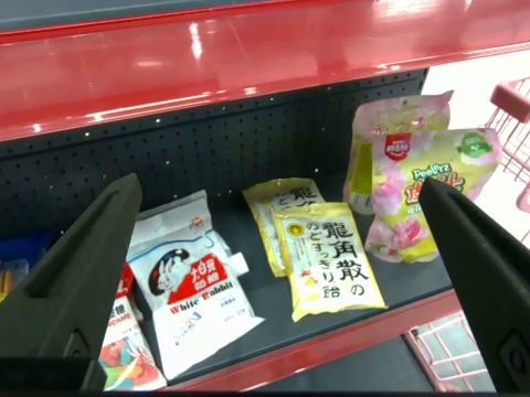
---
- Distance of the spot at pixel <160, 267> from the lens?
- 49.5 cm
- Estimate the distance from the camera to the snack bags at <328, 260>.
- 53.9 cm
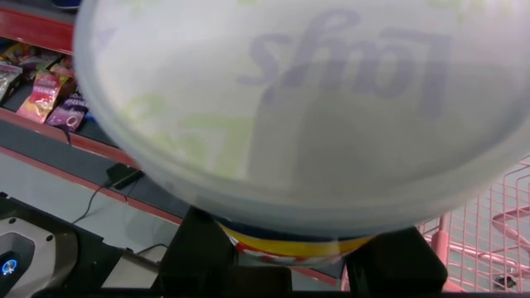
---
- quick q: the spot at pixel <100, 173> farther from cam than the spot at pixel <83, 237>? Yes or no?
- yes
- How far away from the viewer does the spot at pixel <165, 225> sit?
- 111.7 cm
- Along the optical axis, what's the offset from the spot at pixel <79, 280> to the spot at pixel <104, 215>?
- 86.8 cm
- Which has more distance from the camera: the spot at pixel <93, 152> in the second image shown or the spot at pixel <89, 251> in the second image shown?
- the spot at pixel <93, 152> in the second image shown
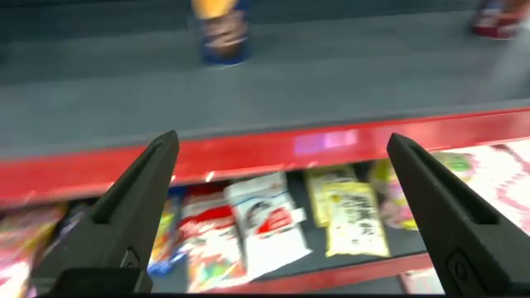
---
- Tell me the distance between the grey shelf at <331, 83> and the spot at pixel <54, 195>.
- 32.4 cm
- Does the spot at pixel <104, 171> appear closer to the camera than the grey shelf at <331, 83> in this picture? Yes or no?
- yes
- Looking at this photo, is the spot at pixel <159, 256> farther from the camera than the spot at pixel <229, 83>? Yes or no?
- yes
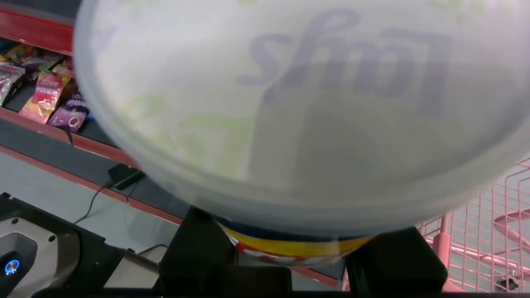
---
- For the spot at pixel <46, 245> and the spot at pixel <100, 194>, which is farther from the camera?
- the spot at pixel <100, 194>
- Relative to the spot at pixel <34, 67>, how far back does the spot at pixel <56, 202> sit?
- 30.1 cm
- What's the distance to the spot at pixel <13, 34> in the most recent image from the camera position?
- 38.6 cm
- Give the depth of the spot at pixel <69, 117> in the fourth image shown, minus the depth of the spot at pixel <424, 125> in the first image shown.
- 23.8 cm
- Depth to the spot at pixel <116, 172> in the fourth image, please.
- 112.8 cm
